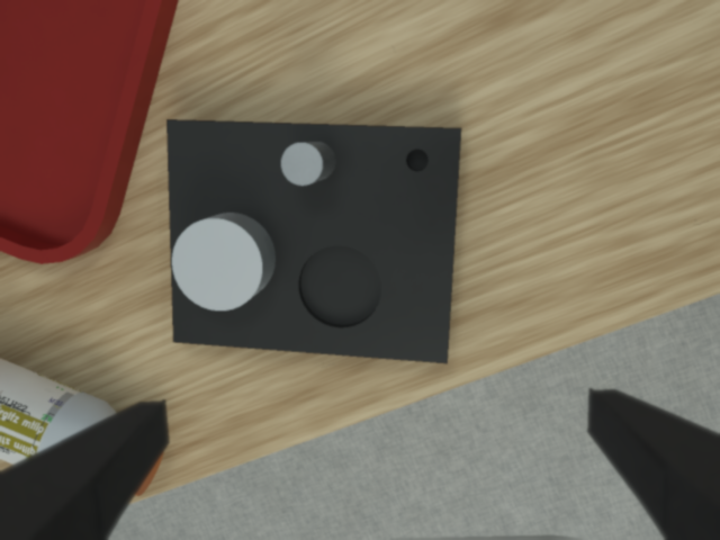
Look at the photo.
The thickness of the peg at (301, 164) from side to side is 1.8cm.
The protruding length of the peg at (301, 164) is 3.1cm.
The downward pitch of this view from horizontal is 76 degrees.
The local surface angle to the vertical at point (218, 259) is 90 degrees.
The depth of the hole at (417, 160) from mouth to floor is 1.0cm.
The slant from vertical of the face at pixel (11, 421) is 65 degrees.
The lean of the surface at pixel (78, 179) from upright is 90 degrees.
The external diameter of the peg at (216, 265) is 4.4cm.
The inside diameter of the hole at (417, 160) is 1.0cm.
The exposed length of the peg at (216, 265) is 2.3cm.
